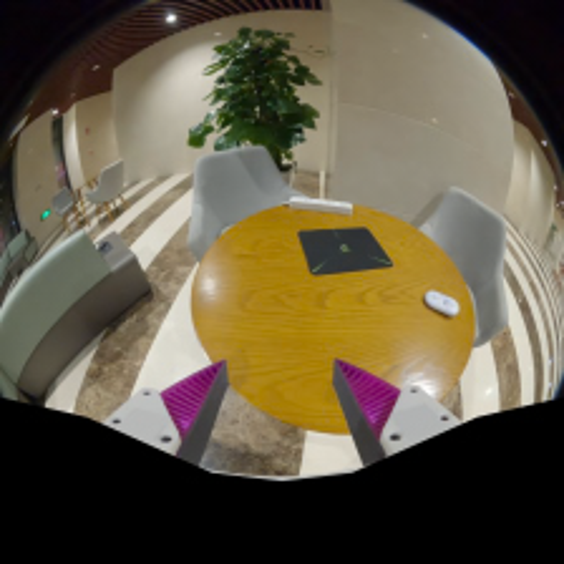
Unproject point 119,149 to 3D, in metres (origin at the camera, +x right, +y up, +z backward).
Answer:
(-3.734, 3.014, -3.220)

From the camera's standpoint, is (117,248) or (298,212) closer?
(298,212)

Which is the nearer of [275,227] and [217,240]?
[217,240]

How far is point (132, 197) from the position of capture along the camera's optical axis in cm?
315.0

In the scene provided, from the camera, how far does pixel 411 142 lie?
2.841ft

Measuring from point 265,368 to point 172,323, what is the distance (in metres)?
1.20

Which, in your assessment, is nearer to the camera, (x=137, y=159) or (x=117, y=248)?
(x=117, y=248)

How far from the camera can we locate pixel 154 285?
62.11 inches

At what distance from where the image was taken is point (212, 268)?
574 millimetres

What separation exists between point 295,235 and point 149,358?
117.2cm

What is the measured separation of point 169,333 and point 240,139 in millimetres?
1370

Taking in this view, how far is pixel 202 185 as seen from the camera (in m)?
1.15

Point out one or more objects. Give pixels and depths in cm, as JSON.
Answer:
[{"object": "round wooden table", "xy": [315, 315], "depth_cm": 46.2}, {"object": "potted plant", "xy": [263, 94], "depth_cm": 112.8}, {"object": "white mouse", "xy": [444, 303], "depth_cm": 44.0}]

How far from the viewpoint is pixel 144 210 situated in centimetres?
263.6

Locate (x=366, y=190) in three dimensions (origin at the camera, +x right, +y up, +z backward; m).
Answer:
(0.488, 0.530, -1.140)

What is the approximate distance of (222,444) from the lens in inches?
33.44

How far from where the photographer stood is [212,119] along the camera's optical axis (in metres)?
1.30

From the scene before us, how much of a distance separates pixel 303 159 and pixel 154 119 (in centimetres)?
307.7
